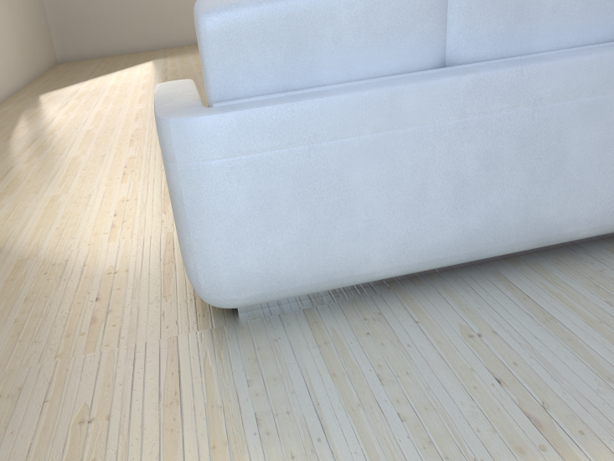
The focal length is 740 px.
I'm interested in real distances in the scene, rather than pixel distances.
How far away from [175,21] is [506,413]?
11.0m

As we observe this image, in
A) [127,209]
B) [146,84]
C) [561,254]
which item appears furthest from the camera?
[146,84]

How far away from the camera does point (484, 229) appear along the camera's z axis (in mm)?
1982

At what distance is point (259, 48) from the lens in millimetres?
1825

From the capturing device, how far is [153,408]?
165 centimetres

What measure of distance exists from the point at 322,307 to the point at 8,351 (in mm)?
844

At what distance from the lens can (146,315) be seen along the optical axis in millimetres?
2123

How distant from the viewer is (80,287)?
7.85 feet

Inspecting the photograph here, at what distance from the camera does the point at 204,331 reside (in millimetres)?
1974

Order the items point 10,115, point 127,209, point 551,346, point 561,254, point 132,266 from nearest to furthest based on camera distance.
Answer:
1. point 551,346
2. point 561,254
3. point 132,266
4. point 127,209
5. point 10,115

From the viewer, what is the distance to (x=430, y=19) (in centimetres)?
188

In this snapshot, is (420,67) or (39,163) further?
(39,163)

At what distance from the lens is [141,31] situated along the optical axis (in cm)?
1152

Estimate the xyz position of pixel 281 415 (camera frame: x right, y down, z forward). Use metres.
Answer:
(-0.05, 0.38, 1.55)

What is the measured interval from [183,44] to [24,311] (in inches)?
394

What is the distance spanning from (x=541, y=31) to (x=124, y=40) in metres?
10.4

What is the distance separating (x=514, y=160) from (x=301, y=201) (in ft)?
1.90

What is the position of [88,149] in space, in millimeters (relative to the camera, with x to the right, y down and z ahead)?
(-1328, -493, 4562)

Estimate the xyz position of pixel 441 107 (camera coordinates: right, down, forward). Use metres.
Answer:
(0.34, -0.31, 1.86)

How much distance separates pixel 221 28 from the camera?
1776mm

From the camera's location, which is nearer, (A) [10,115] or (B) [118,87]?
(A) [10,115]

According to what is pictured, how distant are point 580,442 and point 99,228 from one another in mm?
2142

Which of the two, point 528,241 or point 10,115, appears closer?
point 528,241
